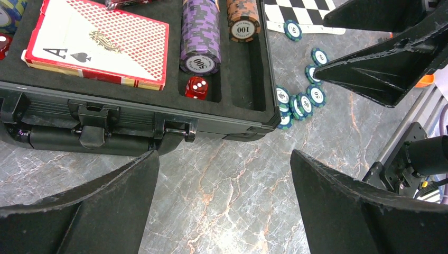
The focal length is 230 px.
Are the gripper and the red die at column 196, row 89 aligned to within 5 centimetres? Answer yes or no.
yes
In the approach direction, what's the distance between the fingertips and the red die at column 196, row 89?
8.0 centimetres
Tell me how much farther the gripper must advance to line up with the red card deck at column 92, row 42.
7.6 centimetres
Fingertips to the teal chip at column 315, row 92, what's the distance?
27.3 centimetres
